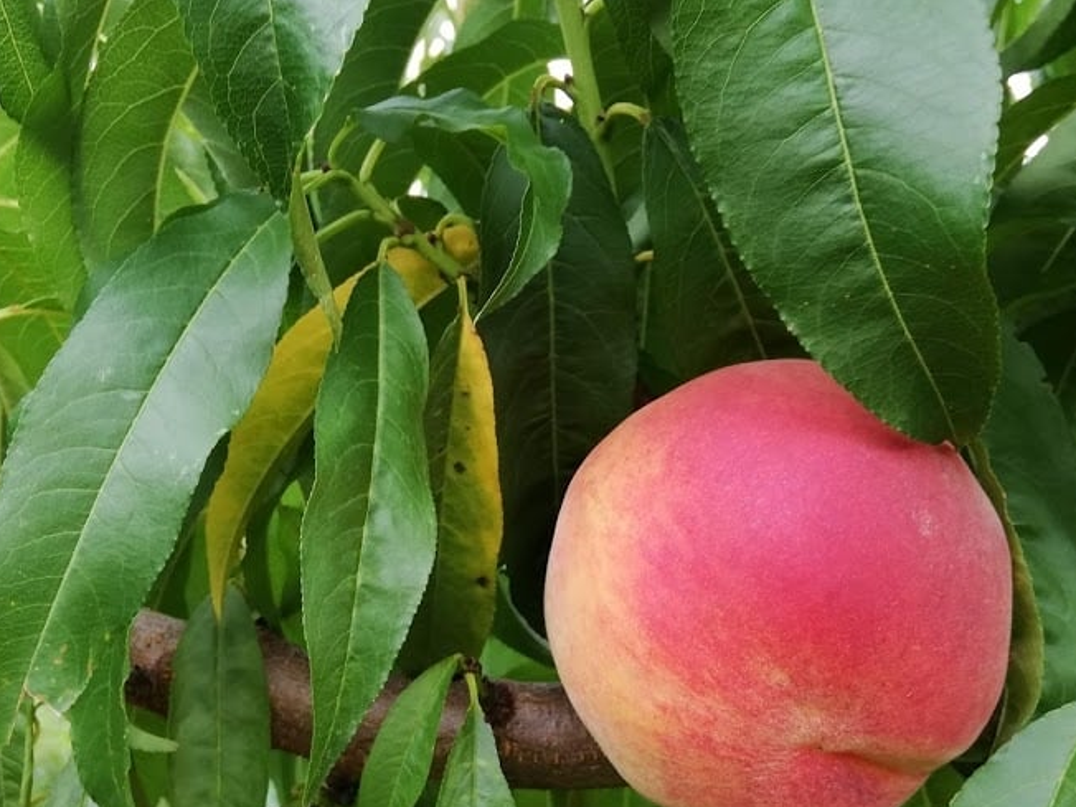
Query: What's the camera's distance to the point at (504,334)? I need it in cm.
Result: Roughly 48.2 cm.
Query: How far does the ripe red peach seen at (778,604) lie from the point of view of this shot? I need it in cm.
Result: Somewhere near 42.4 cm.
Query: Tell me whether the point at (814,804) is closer to the camera than the point at (241,70).
Result: no
Query: Is the point at (887,726) more than 64 cm from where the picture was taken?
Result: no
